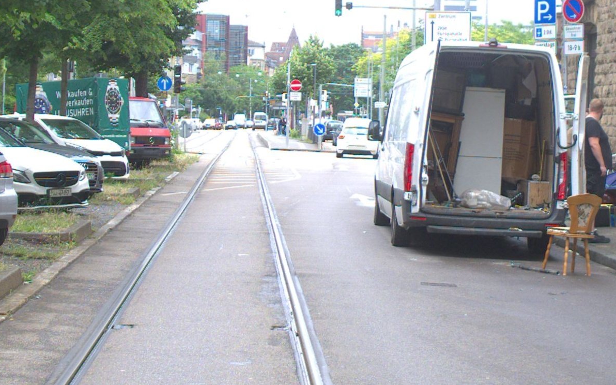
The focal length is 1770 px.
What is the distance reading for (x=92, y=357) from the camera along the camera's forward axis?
1153cm

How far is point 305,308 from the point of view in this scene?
14.7 metres

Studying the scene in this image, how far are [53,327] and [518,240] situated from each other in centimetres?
918

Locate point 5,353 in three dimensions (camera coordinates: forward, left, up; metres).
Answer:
(11.39, 1.95, -1.03)

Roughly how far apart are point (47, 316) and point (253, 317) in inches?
63.1

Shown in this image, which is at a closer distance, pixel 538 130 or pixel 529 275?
pixel 529 275

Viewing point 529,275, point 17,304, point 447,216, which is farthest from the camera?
point 447,216

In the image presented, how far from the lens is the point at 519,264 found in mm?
20621

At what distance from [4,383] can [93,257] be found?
865cm

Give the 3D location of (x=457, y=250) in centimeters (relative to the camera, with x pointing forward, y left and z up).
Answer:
(2195, -184, -71)

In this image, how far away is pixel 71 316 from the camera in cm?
1360

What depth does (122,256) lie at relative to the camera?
19.2 meters

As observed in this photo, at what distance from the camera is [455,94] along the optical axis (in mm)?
22429

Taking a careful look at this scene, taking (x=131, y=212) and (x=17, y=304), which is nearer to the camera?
(x=17, y=304)

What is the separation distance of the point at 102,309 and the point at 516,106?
9523 mm

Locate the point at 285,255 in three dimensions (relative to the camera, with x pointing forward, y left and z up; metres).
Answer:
(19.98, 0.25, -0.71)

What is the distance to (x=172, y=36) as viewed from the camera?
3999 cm

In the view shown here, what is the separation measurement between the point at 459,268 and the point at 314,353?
774 centimetres

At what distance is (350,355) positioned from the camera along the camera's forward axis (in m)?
11.8

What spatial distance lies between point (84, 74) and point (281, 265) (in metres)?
22.6

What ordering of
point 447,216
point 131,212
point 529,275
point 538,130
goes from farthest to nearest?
1. point 131,212
2. point 538,130
3. point 447,216
4. point 529,275

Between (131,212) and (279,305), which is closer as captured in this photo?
(279,305)

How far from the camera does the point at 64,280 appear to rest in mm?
16159
